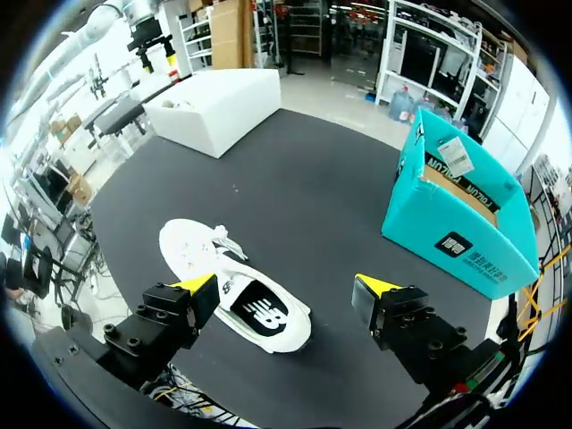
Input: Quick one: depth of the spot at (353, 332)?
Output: Looks like 23.3 cm.
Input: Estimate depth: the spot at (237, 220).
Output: Roughly 34.8 cm from the viewpoint.
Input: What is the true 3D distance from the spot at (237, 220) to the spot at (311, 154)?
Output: Straight line: 23.7 cm.
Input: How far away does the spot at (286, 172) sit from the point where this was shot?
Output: Looks like 40.8 cm.
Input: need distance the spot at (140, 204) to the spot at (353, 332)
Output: Close to 53.9 cm.
